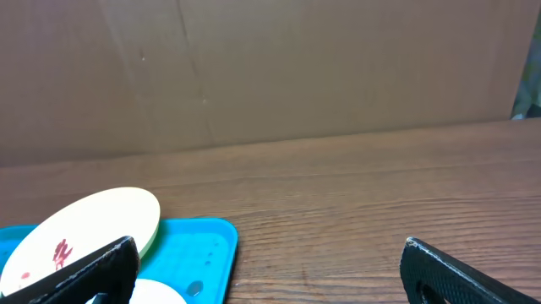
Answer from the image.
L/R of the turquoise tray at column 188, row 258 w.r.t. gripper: Left
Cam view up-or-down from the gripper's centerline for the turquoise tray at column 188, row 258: Down
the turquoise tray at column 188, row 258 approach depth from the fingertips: 18.1 cm
